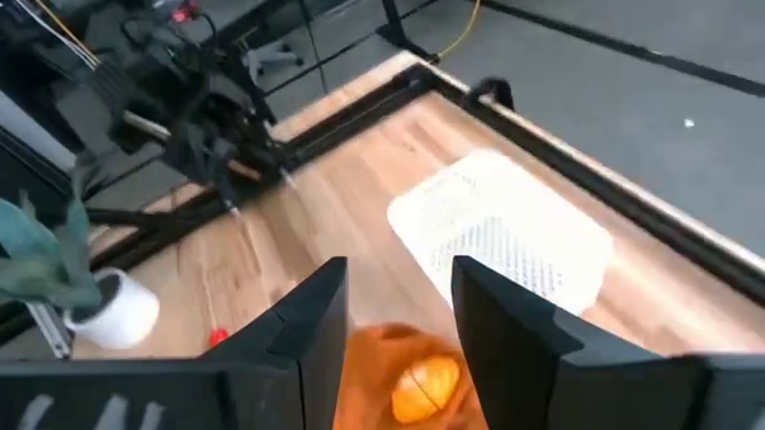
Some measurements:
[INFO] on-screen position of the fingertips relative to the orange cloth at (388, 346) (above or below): Above.
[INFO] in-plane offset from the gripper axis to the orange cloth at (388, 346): Right by 9mm / down by 217mm.
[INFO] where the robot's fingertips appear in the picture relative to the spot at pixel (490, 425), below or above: Above.
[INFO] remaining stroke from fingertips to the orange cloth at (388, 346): 231mm.
